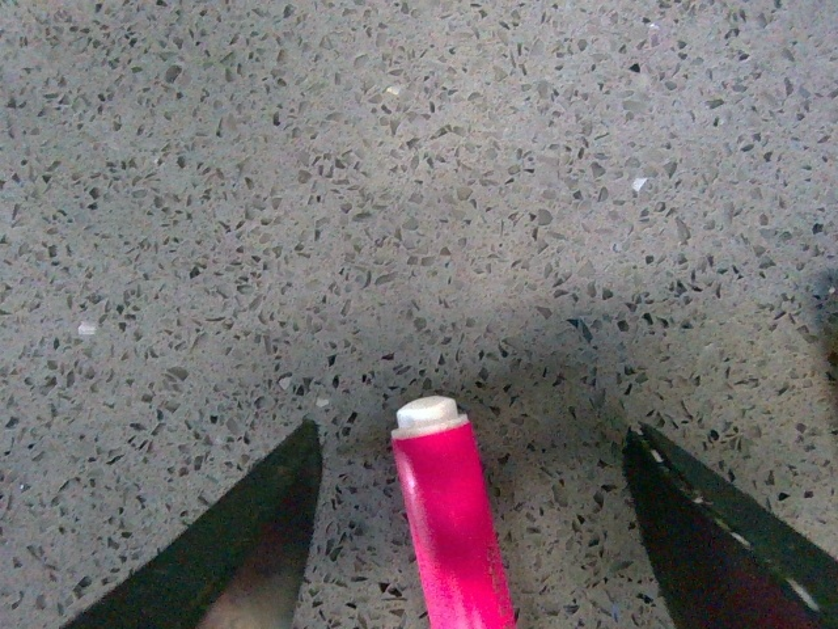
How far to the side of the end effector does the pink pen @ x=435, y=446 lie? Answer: 0.5 cm to the left to line up with the pink pen.
